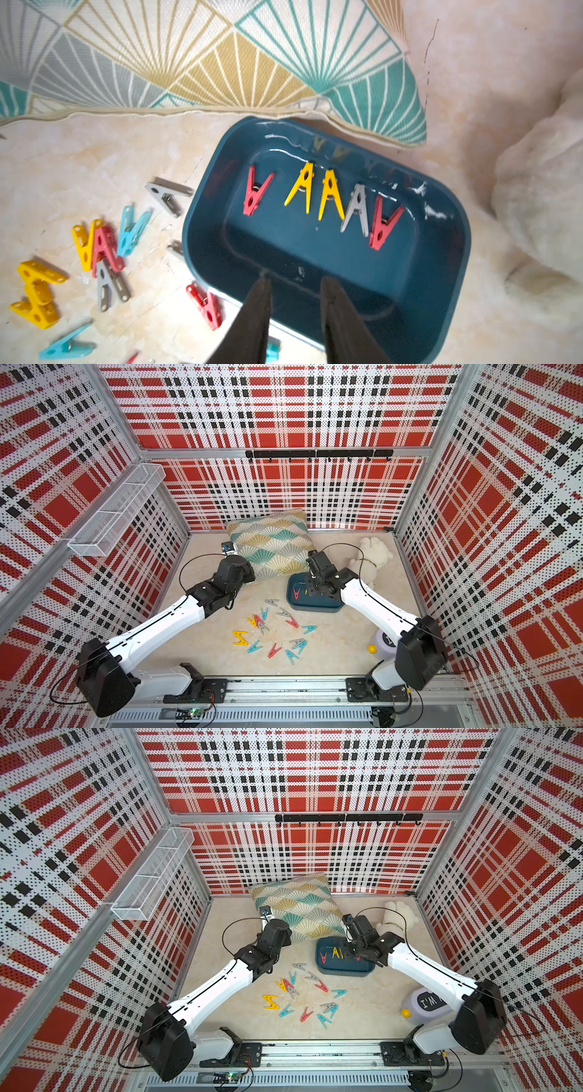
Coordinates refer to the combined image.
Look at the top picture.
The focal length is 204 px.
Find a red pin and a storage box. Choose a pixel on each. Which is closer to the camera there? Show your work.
Red pin: pixel (205, 306), depth ≈ 23.3 cm
Storage box: pixel (426, 283), depth ≈ 20.1 cm
Compare the depths: 20.1 < 23.3
Closer: storage box
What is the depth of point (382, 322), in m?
0.23
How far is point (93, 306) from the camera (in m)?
0.25
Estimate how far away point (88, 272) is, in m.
0.26
